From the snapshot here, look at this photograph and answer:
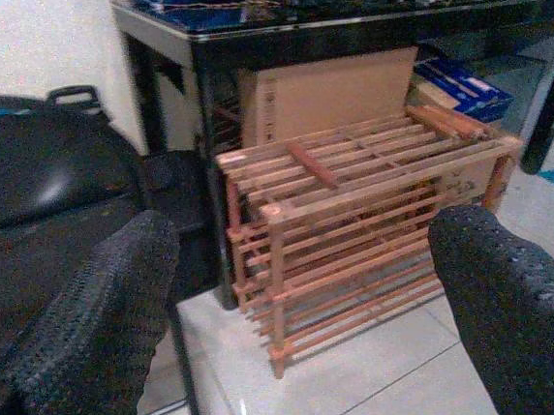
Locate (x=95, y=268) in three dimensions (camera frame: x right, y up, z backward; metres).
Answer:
(-0.033, -0.011, -0.072)

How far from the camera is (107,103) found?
1200 mm

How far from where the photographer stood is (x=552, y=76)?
1.402 m

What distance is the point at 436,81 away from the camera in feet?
3.489

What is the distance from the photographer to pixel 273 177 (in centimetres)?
69.8

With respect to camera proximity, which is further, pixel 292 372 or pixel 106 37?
pixel 106 37

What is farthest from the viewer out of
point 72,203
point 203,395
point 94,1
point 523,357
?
point 94,1

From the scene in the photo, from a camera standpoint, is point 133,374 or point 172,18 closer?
point 133,374

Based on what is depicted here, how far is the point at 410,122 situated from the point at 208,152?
0.462m

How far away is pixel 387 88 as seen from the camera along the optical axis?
0.952 metres

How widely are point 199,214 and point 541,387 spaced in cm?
89.8

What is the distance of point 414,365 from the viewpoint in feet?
2.861

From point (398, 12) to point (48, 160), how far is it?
0.766 metres

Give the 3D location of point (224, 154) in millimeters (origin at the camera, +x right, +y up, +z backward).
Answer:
(-103, 105, -767)

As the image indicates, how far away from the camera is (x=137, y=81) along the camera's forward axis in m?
1.175

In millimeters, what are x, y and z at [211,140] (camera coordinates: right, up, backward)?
(-127, 130, -758)

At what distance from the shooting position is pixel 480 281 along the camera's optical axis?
7.9cm

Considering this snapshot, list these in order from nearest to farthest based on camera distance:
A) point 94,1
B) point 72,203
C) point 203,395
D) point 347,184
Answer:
point 72,203, point 347,184, point 203,395, point 94,1

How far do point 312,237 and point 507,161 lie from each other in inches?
17.23

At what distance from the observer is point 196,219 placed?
922 mm

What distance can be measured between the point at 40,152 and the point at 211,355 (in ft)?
2.151

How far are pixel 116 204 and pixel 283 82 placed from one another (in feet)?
1.449

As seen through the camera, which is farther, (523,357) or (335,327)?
(335,327)
